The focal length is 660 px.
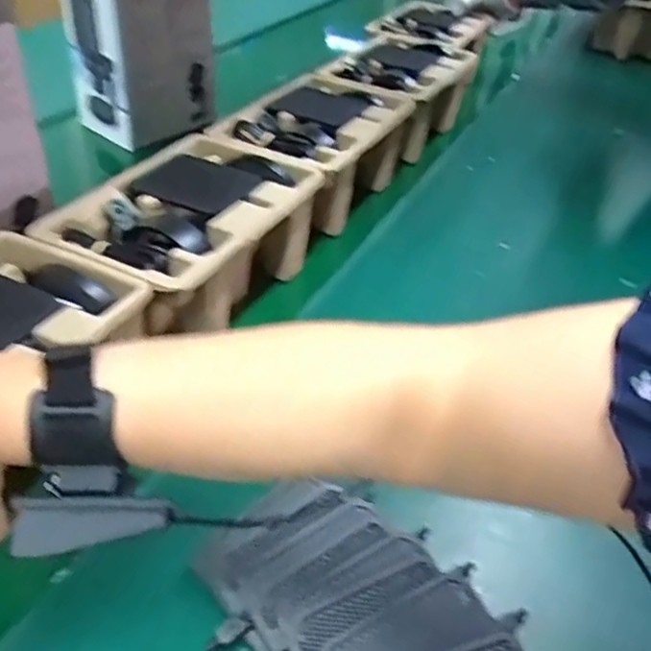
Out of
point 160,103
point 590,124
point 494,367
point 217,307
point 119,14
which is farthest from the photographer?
point 590,124

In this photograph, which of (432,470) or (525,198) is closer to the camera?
(432,470)

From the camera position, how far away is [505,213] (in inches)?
36.63

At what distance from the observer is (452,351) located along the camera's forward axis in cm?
29.0

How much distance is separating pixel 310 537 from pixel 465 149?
0.622m

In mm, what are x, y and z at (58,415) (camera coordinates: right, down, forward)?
(-113, 38, 278)

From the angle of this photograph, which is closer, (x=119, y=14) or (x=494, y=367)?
(x=494, y=367)

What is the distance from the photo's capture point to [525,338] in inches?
10.96

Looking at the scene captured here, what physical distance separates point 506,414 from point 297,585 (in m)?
0.181

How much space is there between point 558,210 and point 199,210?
0.618 meters

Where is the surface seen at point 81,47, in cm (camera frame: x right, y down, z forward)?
(-31.9, -36.3, 85.9)

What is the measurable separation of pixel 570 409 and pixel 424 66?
734mm

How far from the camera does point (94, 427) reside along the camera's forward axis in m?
0.285

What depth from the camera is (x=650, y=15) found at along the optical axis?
1.216 meters

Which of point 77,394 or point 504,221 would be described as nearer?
point 77,394

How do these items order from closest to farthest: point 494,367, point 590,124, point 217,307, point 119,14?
point 494,367 < point 217,307 < point 119,14 < point 590,124

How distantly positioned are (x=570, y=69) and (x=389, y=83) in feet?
1.473

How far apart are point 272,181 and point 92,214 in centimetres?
15.7

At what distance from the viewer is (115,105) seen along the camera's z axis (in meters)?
0.848

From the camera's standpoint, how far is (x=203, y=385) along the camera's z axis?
0.292m

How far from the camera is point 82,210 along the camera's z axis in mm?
537

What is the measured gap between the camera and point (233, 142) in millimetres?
661

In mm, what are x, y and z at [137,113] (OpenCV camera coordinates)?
(-246, -278, 864)
